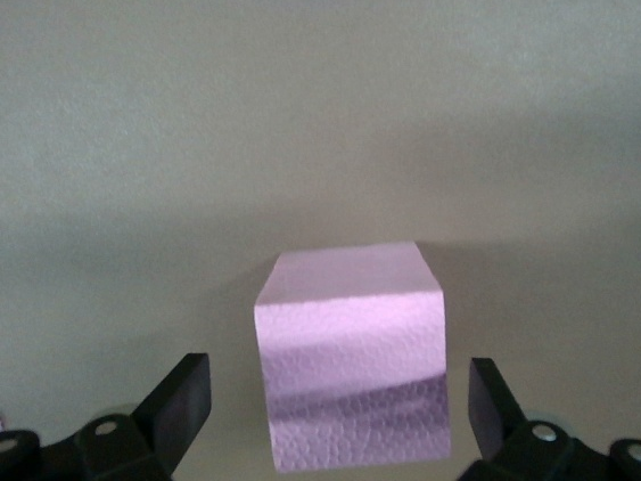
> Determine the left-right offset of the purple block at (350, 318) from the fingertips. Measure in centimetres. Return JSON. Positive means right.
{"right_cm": 0.5}
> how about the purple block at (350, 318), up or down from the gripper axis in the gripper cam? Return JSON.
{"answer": "up"}
